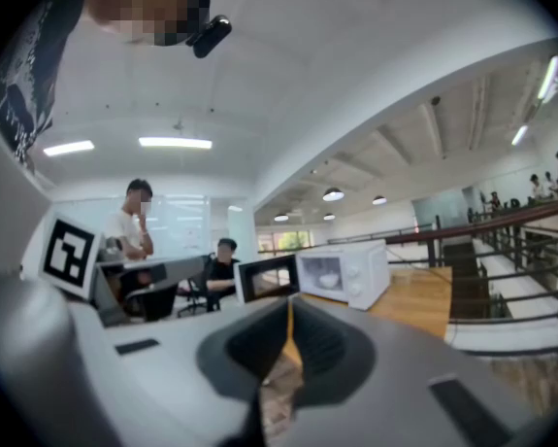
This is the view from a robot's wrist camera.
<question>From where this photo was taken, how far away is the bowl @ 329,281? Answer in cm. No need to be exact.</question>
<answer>In this image, the depth of the bowl @ 329,281 is roughly 66 centimetres.</answer>
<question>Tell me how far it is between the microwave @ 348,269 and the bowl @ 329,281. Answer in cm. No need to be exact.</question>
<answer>The actual distance between the microwave @ 348,269 and the bowl @ 329,281 is close to 20 centimetres.</answer>
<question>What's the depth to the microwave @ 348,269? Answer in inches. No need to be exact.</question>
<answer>The z-distance from the camera to the microwave @ 348,269 is 20 inches.</answer>
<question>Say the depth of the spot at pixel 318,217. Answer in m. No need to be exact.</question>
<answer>Along the camera's viewing axis, the spot at pixel 318,217 is 6.35 metres out.</answer>
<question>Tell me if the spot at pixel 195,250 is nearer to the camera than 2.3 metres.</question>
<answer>No.</answer>
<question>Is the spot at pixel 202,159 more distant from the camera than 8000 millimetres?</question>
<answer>No.</answer>
